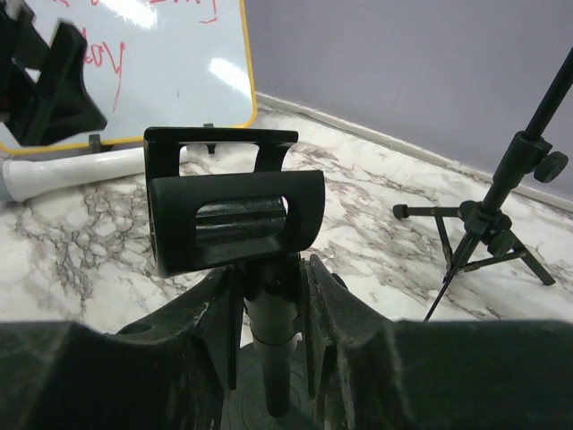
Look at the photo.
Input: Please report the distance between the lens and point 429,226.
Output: 40.2 centimeters, roughly.
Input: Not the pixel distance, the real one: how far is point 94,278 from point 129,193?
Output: Best guess: 12.8 centimeters.
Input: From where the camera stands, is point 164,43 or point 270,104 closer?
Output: That's point 164,43.
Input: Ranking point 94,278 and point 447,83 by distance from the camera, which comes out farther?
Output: Point 447,83, it's more distant.
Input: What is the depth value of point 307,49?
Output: The camera is 55.7 centimeters from point 307,49.
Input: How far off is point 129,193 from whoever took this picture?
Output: Its depth is about 43.5 centimeters.
